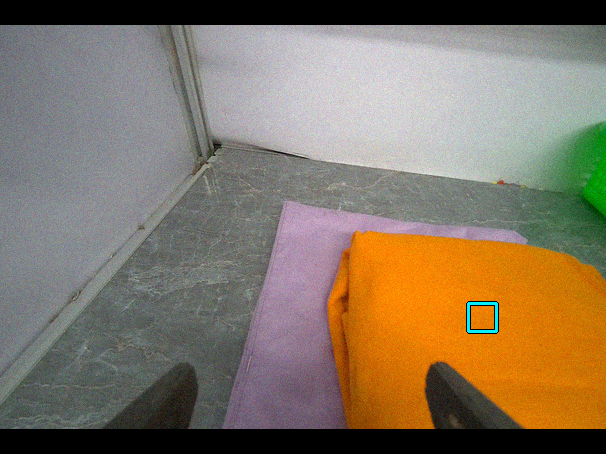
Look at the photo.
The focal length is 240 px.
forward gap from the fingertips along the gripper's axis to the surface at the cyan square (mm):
68
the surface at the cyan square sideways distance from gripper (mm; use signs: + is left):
-128
